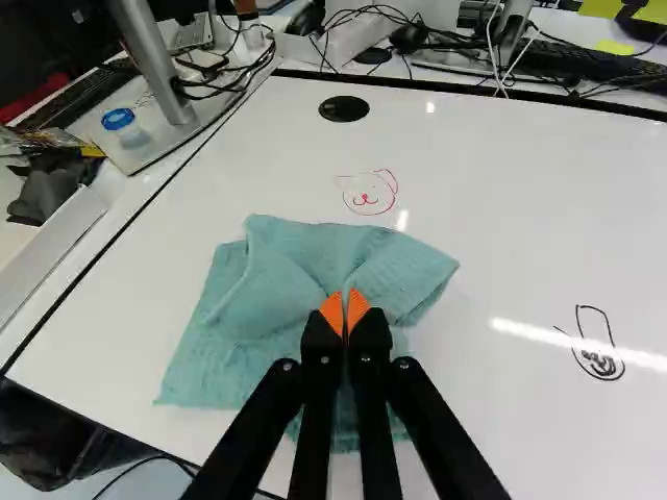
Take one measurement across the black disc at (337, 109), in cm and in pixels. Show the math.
True size: about 8.5 cm
Endpoints: (319, 109), (369, 109)
Size in the image = 369 - 319 = 50 px
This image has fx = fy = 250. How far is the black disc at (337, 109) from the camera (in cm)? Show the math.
Depth = focal length * true size / size in the image = 250 * 8.5 / 50 = 42.5 cm
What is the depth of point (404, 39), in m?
0.515
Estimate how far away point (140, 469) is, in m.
0.746
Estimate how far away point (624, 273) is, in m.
0.244
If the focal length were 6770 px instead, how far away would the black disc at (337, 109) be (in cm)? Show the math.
Depth = focal length * true size / size in the image = 6770 * 8.5 / 50 = 1150.9 cm
